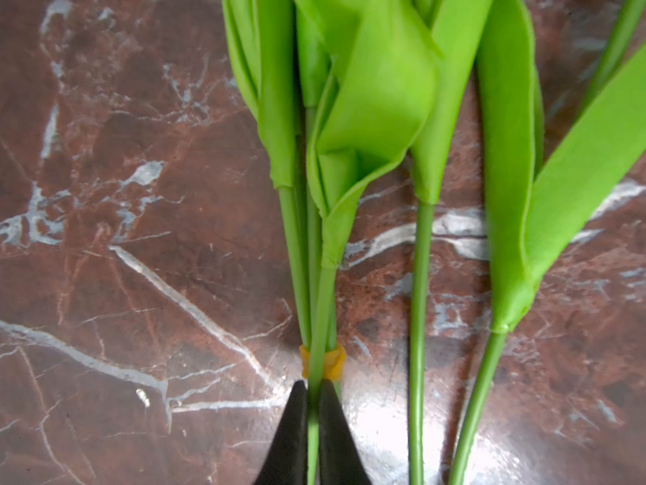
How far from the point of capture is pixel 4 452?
0.127 m

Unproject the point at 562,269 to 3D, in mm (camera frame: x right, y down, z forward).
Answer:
(81, 9, 96)

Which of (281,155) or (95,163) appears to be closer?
(281,155)

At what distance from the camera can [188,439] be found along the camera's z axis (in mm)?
117

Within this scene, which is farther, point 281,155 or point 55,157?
point 55,157

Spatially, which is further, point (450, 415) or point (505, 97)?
point (450, 415)

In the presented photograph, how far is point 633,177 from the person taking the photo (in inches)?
3.55

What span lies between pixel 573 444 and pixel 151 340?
16.9 cm

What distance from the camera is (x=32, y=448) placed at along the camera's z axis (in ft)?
0.411

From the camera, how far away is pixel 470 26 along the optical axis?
66 millimetres

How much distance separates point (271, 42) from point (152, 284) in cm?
9.5

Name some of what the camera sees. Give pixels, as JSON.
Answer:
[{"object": "yellow band", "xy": [335, 363]}]

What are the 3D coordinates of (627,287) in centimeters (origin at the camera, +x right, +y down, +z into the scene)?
(10.2, 1.4, 9.5)

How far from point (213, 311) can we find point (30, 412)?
0.351 ft

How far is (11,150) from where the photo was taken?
10.5 cm

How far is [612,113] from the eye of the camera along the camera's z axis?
0.238 feet

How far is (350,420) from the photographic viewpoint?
110 millimetres

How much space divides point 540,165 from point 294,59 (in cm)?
7.7
